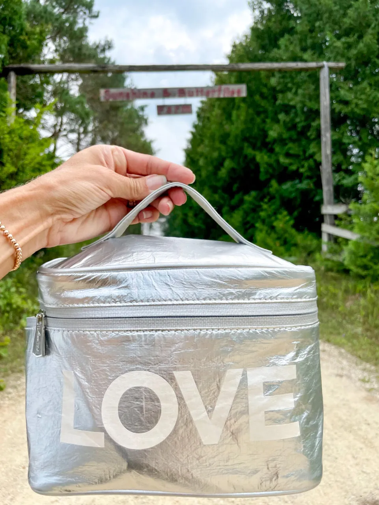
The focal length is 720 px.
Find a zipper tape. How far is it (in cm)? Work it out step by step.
Location: (172, 322)
Edge pixels: (29, 324), (316, 320)
Span in pixels = sqrt((316 - 29)^2 + (324 - 320)^2) = 287 px
Real span: about 22.0 cm
Distance from the camera = focal length * real span / span in pixels = 720 * 22.0 / 287 = 55.2 cm
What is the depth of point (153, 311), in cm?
54.9
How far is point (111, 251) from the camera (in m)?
0.58
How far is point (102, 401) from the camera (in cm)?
55.1
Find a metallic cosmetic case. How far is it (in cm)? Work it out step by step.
Location: (175, 369)
Edge pixels: (26, 367), (319, 372)
Span in pixels = sqrt((319 - 26)^2 + (372 - 367)^2) = 293 px
Real span: about 22.5 cm
Distance from the camera = focal length * real span / span in pixels = 720 * 22.5 / 293 = 55.3 cm
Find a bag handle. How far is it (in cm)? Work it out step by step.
Location: (195, 197)
Edge pixels: (81, 247), (271, 252)
Span in pixels = sqrt((271 - 81)^2 + (252 - 247)^2) = 190 px
Real span: about 15.6 cm
Distance from the camera = focal length * real span / span in pixels = 720 * 15.6 / 190 = 59.1 cm
